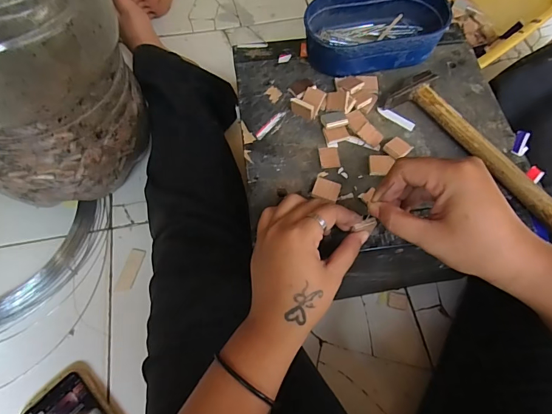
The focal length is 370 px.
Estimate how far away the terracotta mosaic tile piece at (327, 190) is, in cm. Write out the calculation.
Edge pixels: (313, 185), (339, 194)
Physical span ≈ 2.5 cm
Span in pixels = √((339 − 313)² + (194 − 185)²) = 28 px
Distance from the camera = focal length × physical span ÷ span in pixels = 370 × 2.5 ÷ 28 = 33.0 cm
